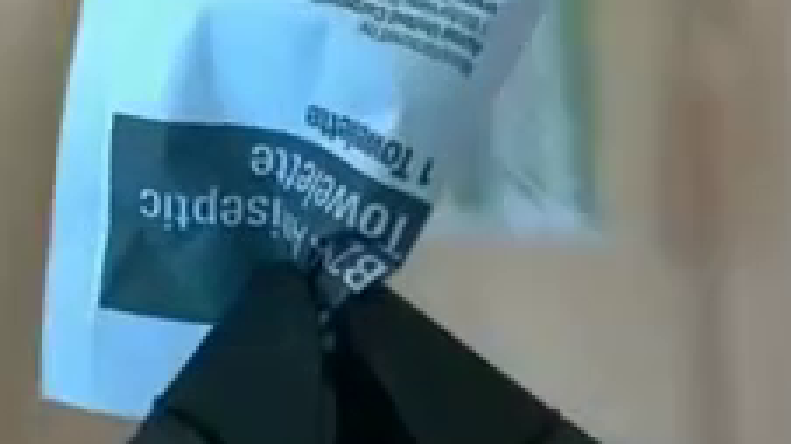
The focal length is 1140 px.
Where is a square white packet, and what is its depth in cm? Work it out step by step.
Location: (278, 117)
Edges: (63, 117), (451, 189)
Span in the image = √((451 − 63)² + (189 − 117)²) = 395 px
Real span ≈ 3.7 cm
Distance = focal length × real span ÷ span in the image = 1140 × 3.7 ÷ 395 = 10.7 cm
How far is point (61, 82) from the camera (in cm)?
20.1
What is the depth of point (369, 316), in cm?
9.4
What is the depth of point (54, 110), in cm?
19.9
